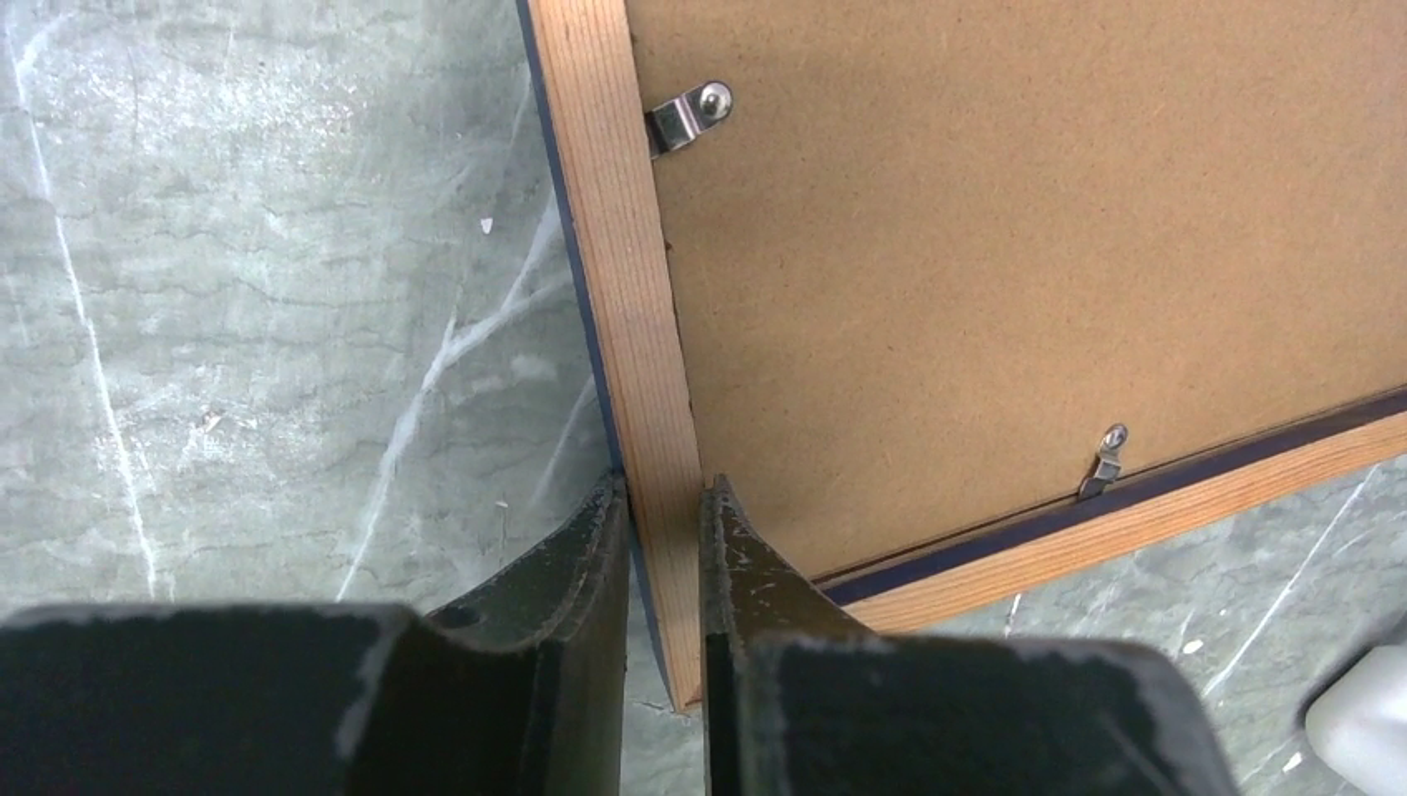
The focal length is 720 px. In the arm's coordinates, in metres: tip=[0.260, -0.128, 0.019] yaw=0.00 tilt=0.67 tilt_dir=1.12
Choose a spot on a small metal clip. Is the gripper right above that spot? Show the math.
Small metal clip: pixel (676, 123)
Spot straight below the gripper: (672, 486)
Error right in the image ≈ 0.001 m
Error up in the image ≈ 0.071 m
Image right, in the arm's axes = (cos(yaw), sin(yaw)) = (cos(0.00), sin(0.00)) = (1.000, 0.000)
Image up, in the arm's axes = (-sin(yaw), cos(yaw)) = (0.000, 1.000)
Move = error right × image right + error up × image up = 0.001 × (1.000, 0.000) + 0.071 × (0.000, 1.000) = (0.001, 0.071) m
Goal = tip + move = (0.260, -0.128) + (0.001, 0.071) = (0.261, -0.057) m
Distance to move = √(0.001² + 0.071²) = 0.071 m
Lined up (within 0.02 m)? 0.071 ≥ 0.02, so no
